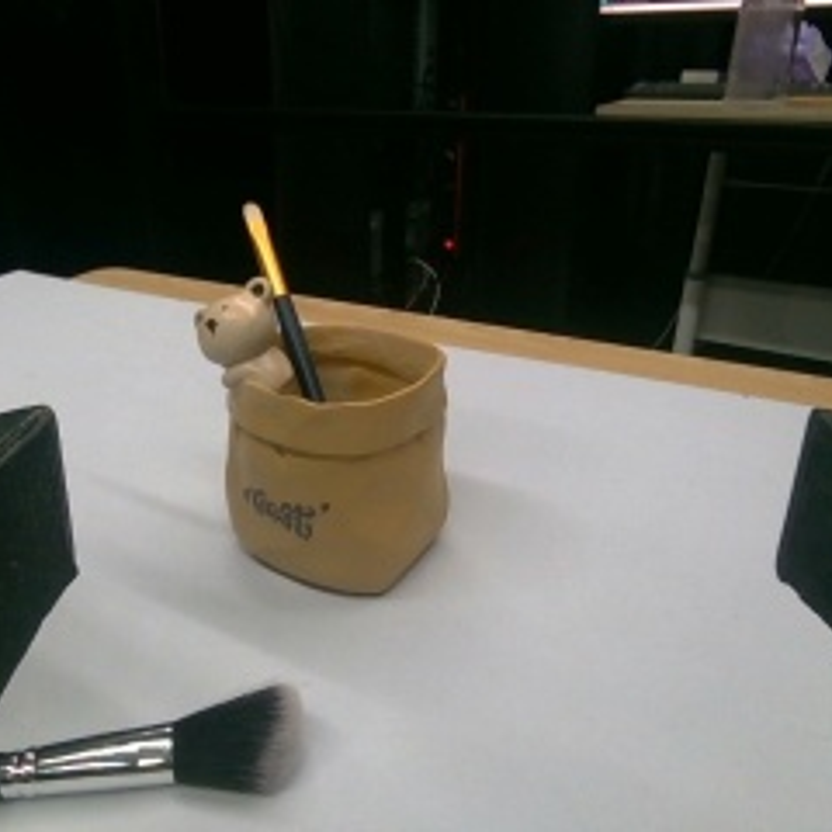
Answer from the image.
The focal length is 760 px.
the tan sack-shaped pot breadth	7.8 centimetres
estimated depth of the thin brush	27.1 centimetres
3D dist the tan sack-shaped pot located at (334, 469) to the thin brush located at (282, 320)	6.1 centimetres
